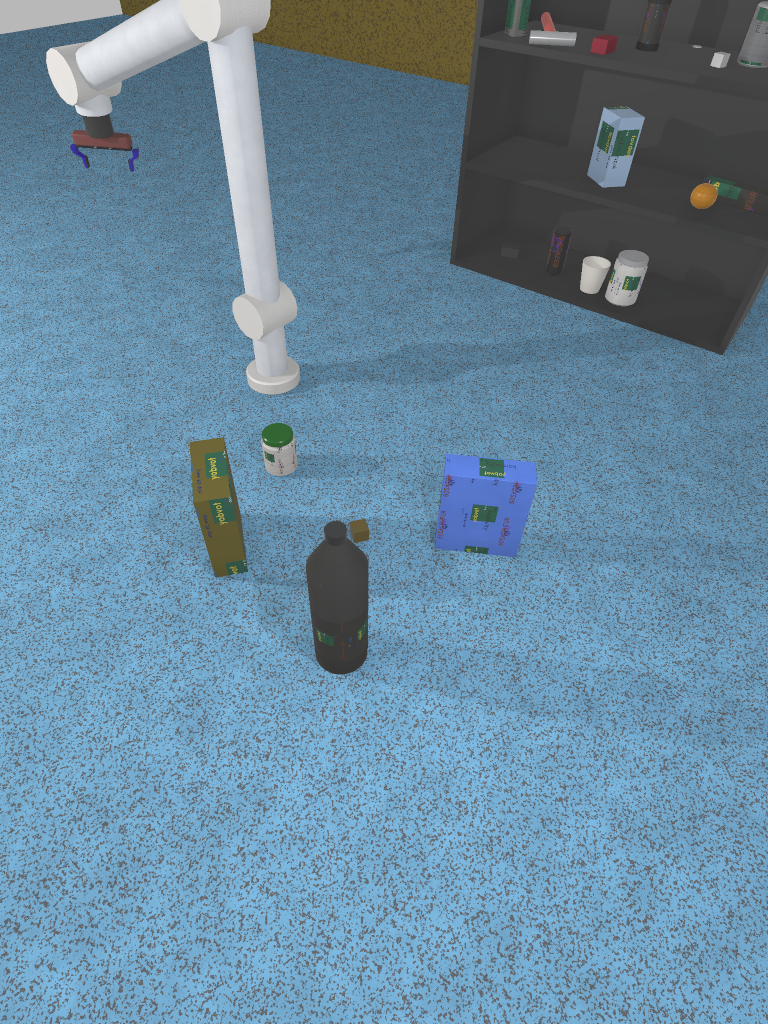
How much depth separates the block at [359, 530] from pixel [496, 269]? Use centimeters. Answer: About 76.9 cm
what depth is the box at [217, 506] at
Use centimeters. Answer: About 99.6 cm
Does pixel [255, 123] appear deeper in the image than the bottle at [338, 601]? Answer: Yes
Need depth of pixel [289, 387] from the camera. Use centimeters. Answer: About 150.1 cm
How far is pixel [548, 508] from me, looking through this camera? Use centimeters. Answer: About 126.5 cm
So how far away from us is pixel [528, 465] in this picture? Use centimeters. Answer: About 106.0 cm
